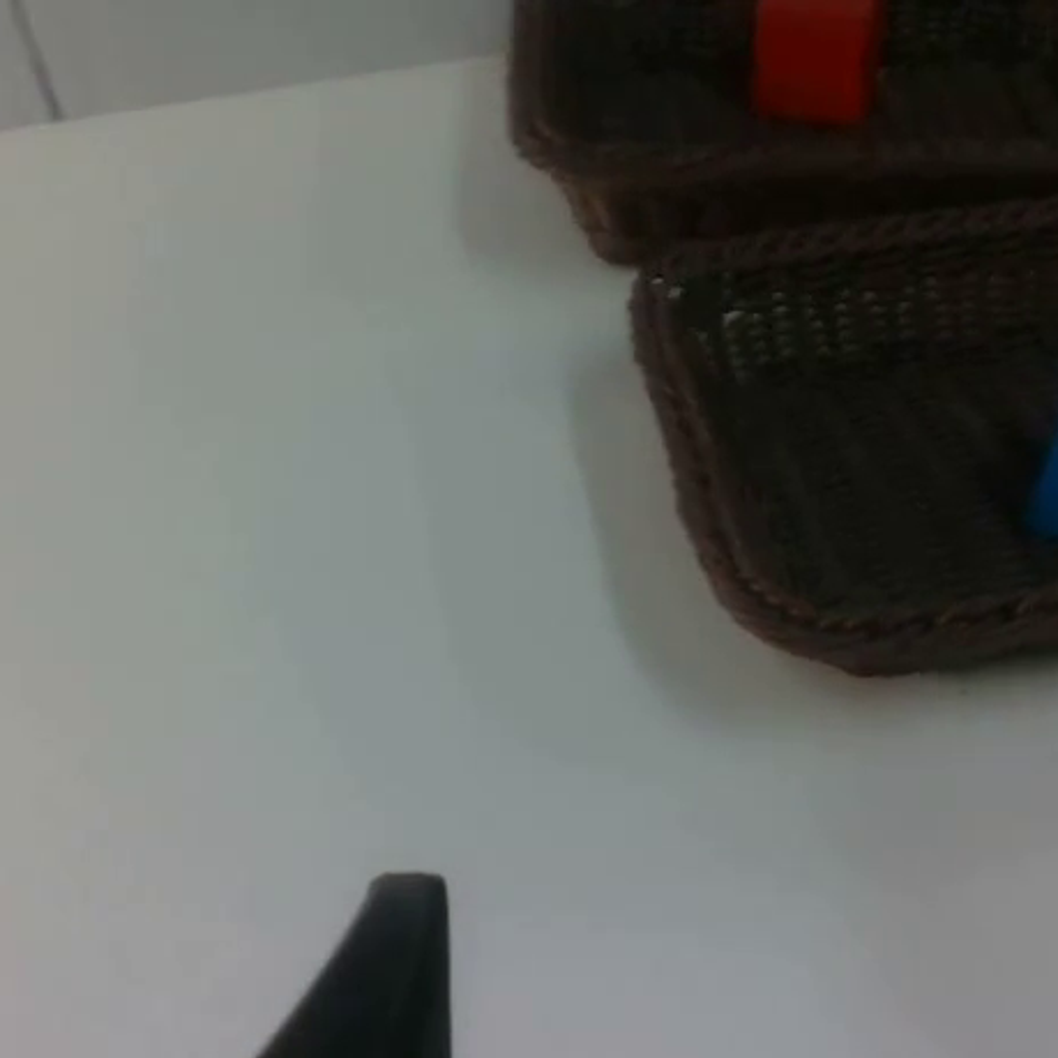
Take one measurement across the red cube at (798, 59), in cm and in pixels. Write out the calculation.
Physical span ≈ 5.4 cm
Endpoints: (753, 58), (878, 63)
Span in pixels = √((878 - 753)² + (63 - 58)²) = 125 px
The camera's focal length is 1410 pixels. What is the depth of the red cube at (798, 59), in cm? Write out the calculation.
Distance from the camera = focal length × physical span / span in pixels = 1410 × 5.4 / 125 = 60.9 cm
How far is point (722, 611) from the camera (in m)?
0.501
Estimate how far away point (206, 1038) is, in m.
0.412
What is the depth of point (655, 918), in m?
0.428
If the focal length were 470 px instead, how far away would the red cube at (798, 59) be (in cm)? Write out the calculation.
Distance from the camera = focal length × physical span / span in pixels = 470 × 5.4 / 125 = 20.3 cm
